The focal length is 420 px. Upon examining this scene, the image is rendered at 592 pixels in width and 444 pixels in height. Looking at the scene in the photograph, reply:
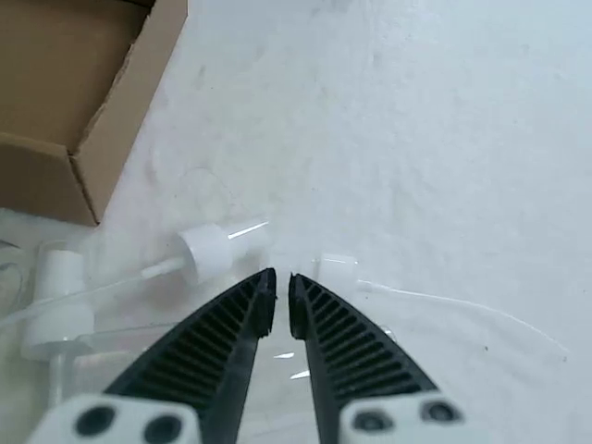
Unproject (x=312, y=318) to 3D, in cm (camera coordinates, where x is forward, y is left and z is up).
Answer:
(11.3, -0.2, -2.6)

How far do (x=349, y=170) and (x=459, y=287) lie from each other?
0.309ft

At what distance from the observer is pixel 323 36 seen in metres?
0.313

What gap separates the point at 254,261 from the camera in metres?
0.217

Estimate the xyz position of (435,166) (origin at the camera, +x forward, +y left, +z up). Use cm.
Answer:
(27.8, -8.6, 3.7)

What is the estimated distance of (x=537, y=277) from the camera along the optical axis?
25.5cm

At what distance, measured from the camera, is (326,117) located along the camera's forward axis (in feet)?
0.905

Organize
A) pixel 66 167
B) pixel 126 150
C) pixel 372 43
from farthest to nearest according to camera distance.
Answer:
pixel 372 43 → pixel 126 150 → pixel 66 167

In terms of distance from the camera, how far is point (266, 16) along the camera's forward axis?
0.310 meters

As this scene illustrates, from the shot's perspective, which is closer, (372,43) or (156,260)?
(156,260)

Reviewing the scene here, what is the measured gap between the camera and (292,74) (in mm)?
287

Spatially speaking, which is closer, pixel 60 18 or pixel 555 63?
pixel 60 18

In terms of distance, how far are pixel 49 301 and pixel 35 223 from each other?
0.049 m

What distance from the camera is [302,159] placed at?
255mm

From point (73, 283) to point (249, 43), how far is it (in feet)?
0.643

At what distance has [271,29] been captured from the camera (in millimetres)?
304

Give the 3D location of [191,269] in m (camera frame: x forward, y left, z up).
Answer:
(0.196, 0.054, -0.022)

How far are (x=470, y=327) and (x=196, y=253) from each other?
0.495 ft

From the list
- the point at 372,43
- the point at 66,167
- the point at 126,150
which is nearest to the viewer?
the point at 66,167

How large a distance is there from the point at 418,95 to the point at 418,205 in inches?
3.81

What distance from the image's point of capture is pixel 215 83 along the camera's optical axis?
27.1 centimetres

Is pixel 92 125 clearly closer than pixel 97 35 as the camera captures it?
Yes

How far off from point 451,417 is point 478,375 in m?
0.158
